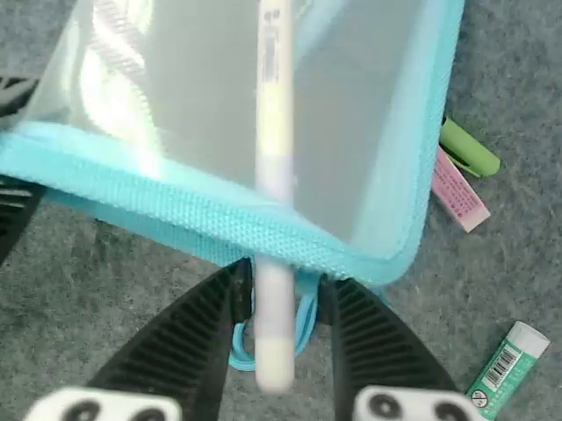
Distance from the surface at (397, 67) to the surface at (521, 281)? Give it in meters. 0.150 m
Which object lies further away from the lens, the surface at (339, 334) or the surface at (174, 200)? The surface at (174, 200)
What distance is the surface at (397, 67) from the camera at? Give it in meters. 0.206 m
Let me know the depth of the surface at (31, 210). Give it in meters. 0.120 m
